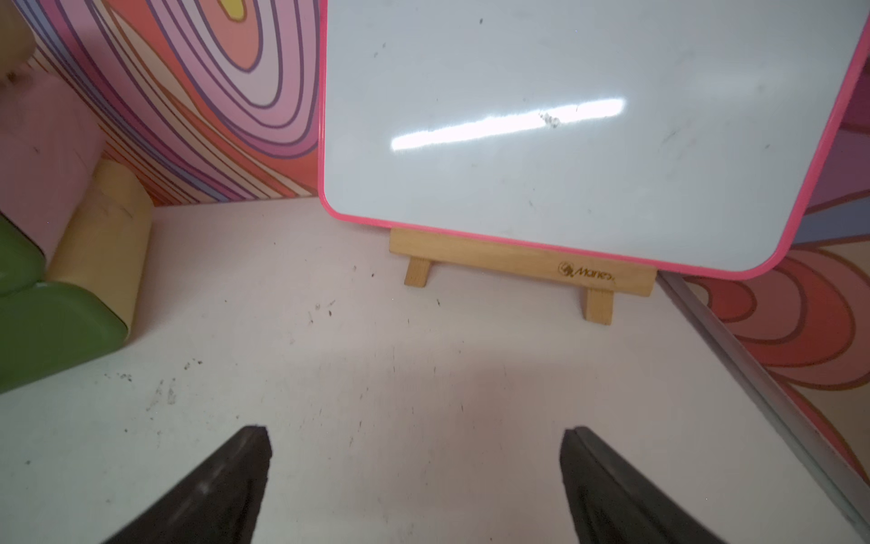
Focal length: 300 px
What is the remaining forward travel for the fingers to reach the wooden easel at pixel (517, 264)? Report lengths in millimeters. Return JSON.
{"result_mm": 148}

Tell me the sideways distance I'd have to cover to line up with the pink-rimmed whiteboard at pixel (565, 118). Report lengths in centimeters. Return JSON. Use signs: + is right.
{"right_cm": 10.0}

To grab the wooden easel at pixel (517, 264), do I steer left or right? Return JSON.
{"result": "right"}

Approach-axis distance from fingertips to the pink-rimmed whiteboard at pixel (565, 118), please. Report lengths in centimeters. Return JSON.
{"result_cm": 17.5}

